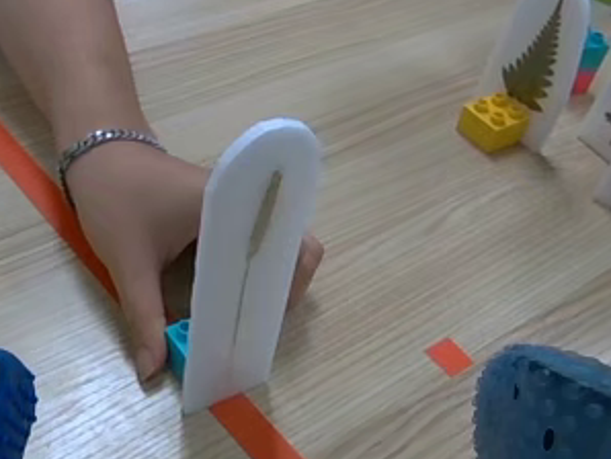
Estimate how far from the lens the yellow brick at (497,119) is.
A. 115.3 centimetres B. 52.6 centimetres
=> B
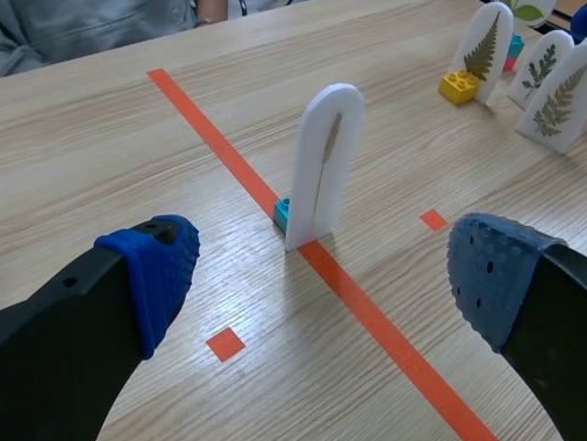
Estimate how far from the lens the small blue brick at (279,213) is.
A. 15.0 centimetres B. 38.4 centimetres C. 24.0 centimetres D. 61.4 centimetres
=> B
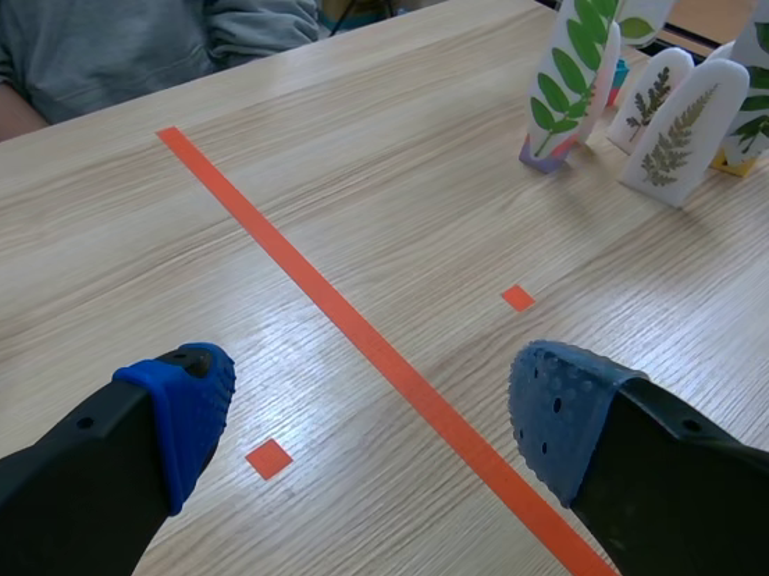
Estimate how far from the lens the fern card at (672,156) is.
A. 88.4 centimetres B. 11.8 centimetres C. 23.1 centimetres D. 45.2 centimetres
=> D
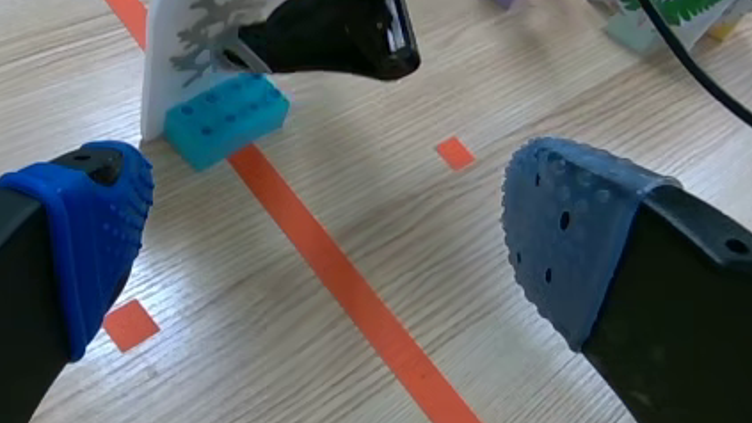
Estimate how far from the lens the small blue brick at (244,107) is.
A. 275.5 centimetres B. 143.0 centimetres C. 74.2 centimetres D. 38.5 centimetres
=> D
